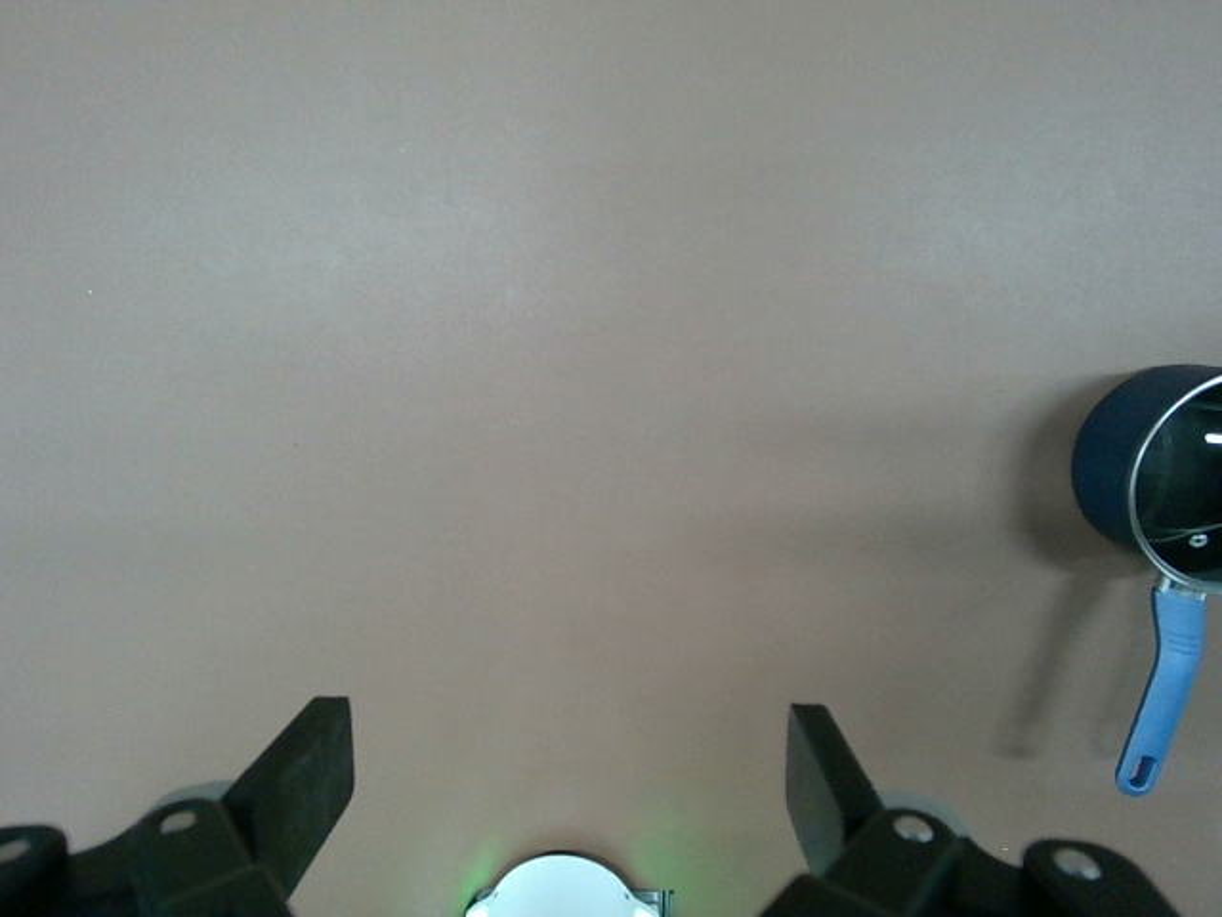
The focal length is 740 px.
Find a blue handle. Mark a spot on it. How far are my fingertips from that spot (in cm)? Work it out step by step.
Where the fingertips would meet: pixel (570, 746), depth ~ 16.4 cm
Blue handle: pixel (1177, 606), depth ~ 56.6 cm
Ahead = object depth - fingertip depth = 56.6 - 16.4 = 40.2 cm
Right of the fingertips ~ 44.3 cm
Down from the fingertips ~ 4.6 cm
Total distance = sqrt(ahead**2 + right**2 + down**2) = sqrt(40.2**2 + 44.3**2 + 4.6**2) = 60.0 cm
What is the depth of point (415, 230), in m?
0.597
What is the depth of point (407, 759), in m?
0.686
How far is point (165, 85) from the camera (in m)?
0.578
